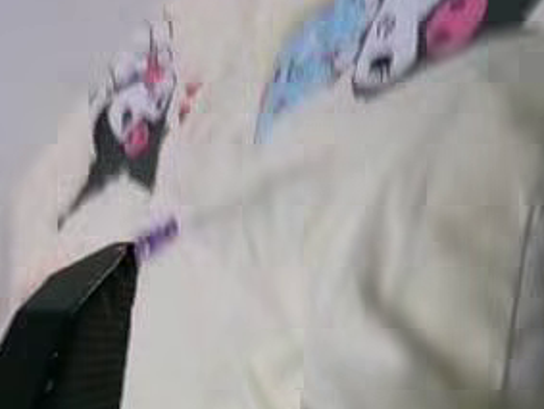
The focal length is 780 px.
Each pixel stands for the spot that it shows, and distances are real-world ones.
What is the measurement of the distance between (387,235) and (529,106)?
6.6 centimetres

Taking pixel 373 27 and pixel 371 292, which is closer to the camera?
pixel 371 292

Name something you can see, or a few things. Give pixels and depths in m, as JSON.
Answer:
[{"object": "quilt", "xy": [439, 235], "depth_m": 0.232}]

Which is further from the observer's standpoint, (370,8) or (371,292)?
(370,8)

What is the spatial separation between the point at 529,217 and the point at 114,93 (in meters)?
0.83

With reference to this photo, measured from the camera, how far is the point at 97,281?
0.324 feet

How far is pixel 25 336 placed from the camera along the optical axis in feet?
0.28

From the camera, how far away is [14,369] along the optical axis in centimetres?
8.1

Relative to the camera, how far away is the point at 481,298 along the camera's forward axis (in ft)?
0.70

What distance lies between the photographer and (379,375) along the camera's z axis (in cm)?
20.2

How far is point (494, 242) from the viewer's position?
0.22 metres

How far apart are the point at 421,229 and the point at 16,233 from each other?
0.87 metres

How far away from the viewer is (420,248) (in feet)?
0.76

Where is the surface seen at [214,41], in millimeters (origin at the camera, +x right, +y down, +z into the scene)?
(-64, -183, 867)

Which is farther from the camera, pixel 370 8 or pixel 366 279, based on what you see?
pixel 370 8

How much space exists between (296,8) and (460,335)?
51.5 centimetres

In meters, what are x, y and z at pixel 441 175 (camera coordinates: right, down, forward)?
(0.054, -0.009, 0.247)

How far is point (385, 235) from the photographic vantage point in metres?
0.24
